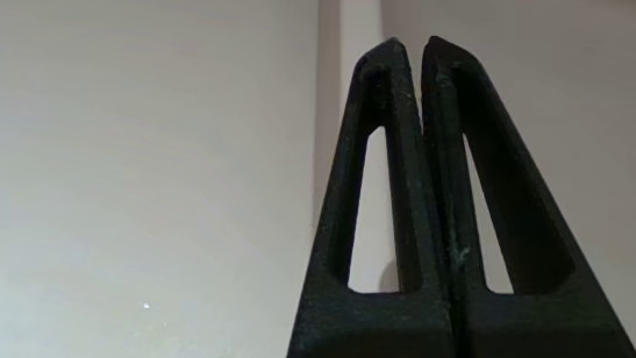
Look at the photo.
distance from camera to the point at (x=224, y=29)?
A) 34.7 centimeters B) 21.1 centimeters
A
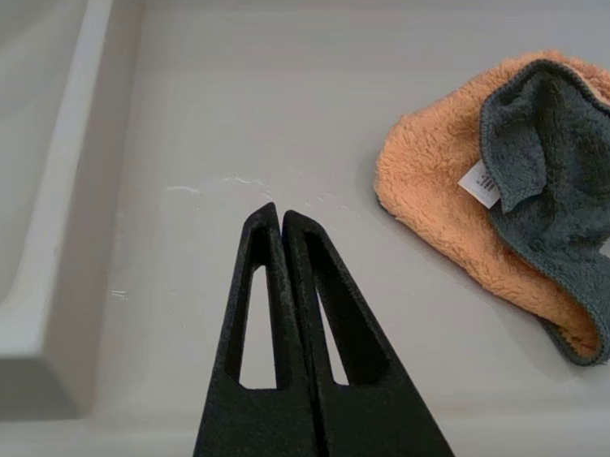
distance from camera to the bench at (x=245, y=97)?
A) 18.4 centimeters B) 31.7 centimeters
B
